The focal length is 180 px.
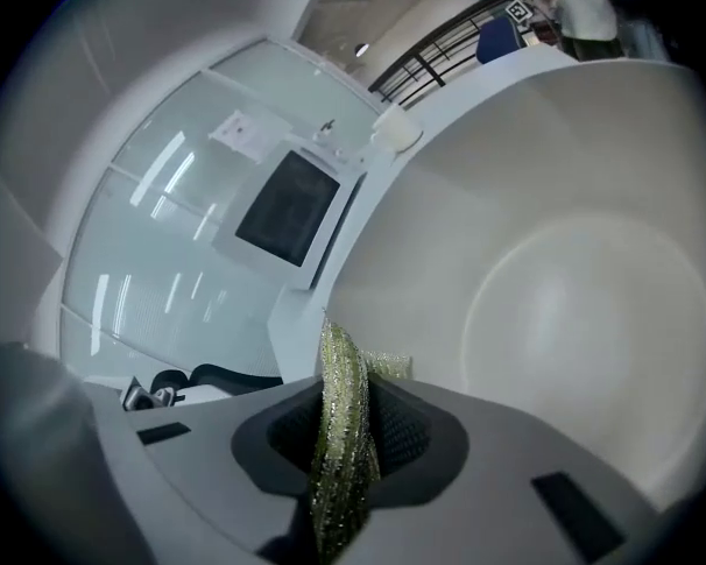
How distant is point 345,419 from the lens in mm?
68

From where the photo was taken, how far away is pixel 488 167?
101 millimetres

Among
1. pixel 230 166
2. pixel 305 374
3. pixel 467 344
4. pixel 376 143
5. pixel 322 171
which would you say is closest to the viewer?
pixel 467 344

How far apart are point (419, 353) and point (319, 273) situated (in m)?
0.37

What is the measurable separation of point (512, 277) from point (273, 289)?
1321mm

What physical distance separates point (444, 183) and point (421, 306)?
3.95 inches

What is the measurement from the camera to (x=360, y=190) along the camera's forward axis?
476 millimetres

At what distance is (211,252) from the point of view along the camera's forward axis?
39.20 inches

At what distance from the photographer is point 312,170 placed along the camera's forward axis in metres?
0.41

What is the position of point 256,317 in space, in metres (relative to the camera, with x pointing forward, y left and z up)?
(1.167, 0.693, -0.250)

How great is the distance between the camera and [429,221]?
0.13 meters

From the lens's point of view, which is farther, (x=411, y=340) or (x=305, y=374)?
(x=305, y=374)

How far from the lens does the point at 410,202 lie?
13.0 cm

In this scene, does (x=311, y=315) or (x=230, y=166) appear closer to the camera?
(x=311, y=315)

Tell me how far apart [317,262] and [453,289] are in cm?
34.9

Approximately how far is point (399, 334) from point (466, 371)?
5.8 cm

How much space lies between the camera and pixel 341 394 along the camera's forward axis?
7.5 centimetres

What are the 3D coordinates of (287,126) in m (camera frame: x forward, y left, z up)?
(1.155, 0.554, 1.315)

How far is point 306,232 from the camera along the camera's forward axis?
41.5 centimetres

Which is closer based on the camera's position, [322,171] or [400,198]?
[400,198]

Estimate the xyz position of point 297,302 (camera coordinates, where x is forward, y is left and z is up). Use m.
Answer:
(0.508, 0.164, -0.059)

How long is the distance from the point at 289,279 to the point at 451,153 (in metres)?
0.38

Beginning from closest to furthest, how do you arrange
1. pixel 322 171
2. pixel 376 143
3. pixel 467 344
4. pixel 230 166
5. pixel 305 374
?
pixel 467 344 → pixel 305 374 → pixel 376 143 → pixel 322 171 → pixel 230 166
